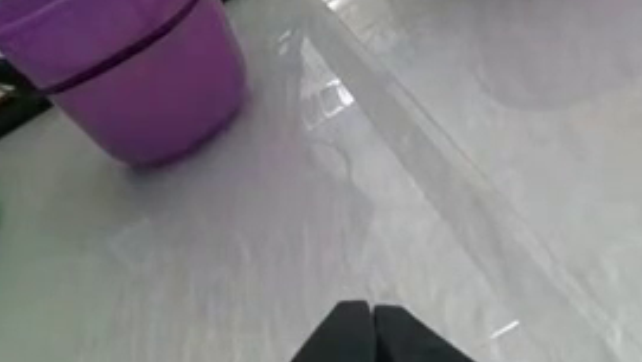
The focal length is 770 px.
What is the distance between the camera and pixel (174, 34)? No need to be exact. The distance from the camera to pixel (174, 34) is 477 millimetres.
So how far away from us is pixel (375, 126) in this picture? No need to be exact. Pixel (375, 126) has a depth from the camera of 432 millimetres.
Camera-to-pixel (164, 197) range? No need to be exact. The z-distance from the camera to pixel (164, 197) is 491 millimetres.
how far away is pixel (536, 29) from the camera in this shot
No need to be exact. From the viewpoint of this photo, pixel (536, 29) is 431 millimetres away.
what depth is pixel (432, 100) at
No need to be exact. The picture puts pixel (432, 100) at a depth of 426 millimetres.
